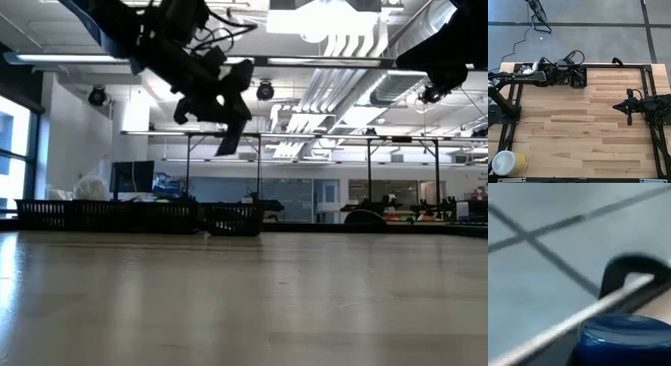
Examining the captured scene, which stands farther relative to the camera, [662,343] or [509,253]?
[509,253]

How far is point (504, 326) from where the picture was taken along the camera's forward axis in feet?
4.84

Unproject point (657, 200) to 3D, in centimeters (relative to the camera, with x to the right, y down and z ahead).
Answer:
(64.1, -60.0, 275.3)

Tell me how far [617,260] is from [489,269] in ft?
4.72

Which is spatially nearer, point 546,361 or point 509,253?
point 546,361

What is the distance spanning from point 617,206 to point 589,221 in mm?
365

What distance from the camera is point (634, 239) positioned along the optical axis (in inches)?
87.02

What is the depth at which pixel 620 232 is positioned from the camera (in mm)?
2271

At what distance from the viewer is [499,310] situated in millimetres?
1557

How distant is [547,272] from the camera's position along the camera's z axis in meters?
1.83

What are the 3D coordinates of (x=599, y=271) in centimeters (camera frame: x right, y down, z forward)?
(11.7, -1.4, 187.9)

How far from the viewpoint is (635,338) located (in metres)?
0.09

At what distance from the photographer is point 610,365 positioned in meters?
0.09

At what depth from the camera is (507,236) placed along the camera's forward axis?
2089mm

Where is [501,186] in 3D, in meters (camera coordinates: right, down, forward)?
(-0.603, -0.681, 2.666)

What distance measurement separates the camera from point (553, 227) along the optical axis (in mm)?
2235

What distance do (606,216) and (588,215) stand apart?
0.13m

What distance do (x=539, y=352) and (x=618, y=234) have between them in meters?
1.95

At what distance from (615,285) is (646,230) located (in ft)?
6.35

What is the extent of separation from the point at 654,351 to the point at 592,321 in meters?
0.02
